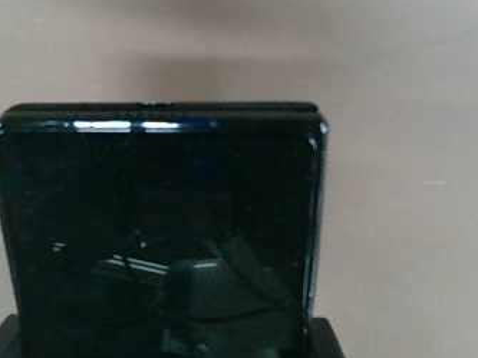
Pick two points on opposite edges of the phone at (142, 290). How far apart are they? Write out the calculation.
True span ≈ 7.1 cm
Endpoints: (15, 290), (312, 290)
Apparent span = 312 - 15 = 297 px
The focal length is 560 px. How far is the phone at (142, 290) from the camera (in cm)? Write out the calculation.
Depth = focal length × true span / apparent span = 560 × 7.1 / 297 = 13.4 cm
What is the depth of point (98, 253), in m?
0.128
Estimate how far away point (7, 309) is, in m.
0.271
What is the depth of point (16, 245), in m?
0.129
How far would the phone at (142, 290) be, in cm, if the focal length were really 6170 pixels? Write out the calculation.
Depth = focal length × true span / apparent span = 6170 × 7.1 / 297 = 147.5 cm
